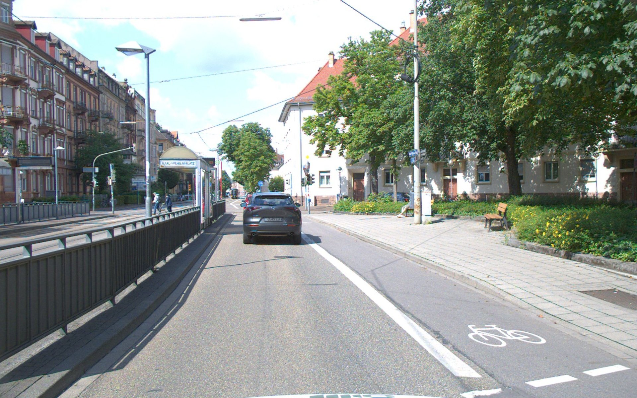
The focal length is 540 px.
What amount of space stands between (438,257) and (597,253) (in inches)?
127

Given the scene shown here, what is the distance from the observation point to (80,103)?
7093 cm

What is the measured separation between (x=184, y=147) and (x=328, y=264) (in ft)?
30.7

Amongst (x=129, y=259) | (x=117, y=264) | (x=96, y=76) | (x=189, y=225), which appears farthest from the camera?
(x=96, y=76)

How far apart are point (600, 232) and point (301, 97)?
4743 cm

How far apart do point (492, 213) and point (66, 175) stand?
56.8m

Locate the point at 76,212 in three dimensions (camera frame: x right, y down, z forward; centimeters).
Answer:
(-1647, 108, 3568)

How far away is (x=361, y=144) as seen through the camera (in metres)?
35.3

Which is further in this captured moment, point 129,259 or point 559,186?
point 559,186

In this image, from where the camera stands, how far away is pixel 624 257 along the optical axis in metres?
9.48

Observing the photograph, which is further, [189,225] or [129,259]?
[189,225]

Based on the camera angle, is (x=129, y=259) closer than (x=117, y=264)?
No

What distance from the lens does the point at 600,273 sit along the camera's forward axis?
30.1 ft

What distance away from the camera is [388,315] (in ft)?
22.6

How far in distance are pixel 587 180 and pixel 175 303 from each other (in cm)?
4028

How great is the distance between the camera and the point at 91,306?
5919 millimetres

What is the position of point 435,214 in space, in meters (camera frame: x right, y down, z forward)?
(5.50, 0.86, 26.46)

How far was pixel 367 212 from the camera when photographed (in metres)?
31.6

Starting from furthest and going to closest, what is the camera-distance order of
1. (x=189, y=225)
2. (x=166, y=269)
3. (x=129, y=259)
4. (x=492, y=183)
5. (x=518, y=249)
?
(x=492, y=183) > (x=189, y=225) > (x=518, y=249) > (x=166, y=269) > (x=129, y=259)

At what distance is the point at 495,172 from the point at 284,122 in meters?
27.4

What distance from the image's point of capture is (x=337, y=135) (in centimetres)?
4711

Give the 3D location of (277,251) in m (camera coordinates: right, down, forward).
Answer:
(-1.21, 1.41, 14.07)

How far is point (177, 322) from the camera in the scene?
6.40 meters
